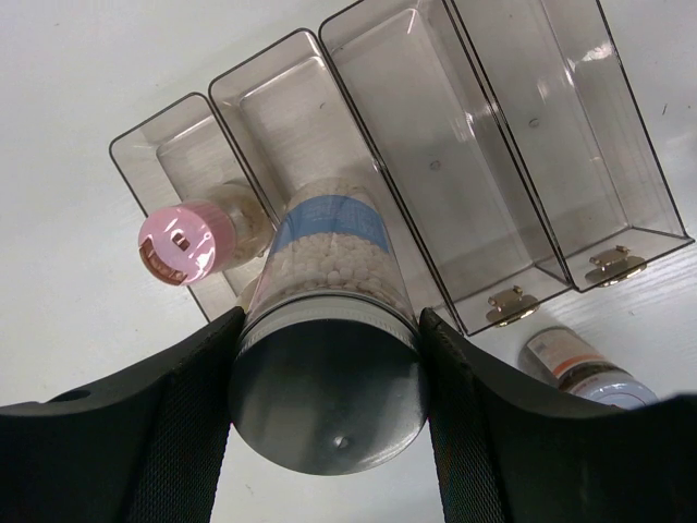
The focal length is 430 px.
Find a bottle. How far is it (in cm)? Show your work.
Location: (202, 236)
Edge pixels: (189, 200), (218, 271)
Size in pixels = sqrt((218 - 189)^2 + (271 - 200)^2) = 77 px
Actual size ≈ 4.5 cm
Depth = focal length * actual size / size in pixels = 430 * 4.5 / 77 = 25.1 cm
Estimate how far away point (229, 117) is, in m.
0.322
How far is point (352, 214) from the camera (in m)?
0.178
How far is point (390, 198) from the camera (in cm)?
34.0
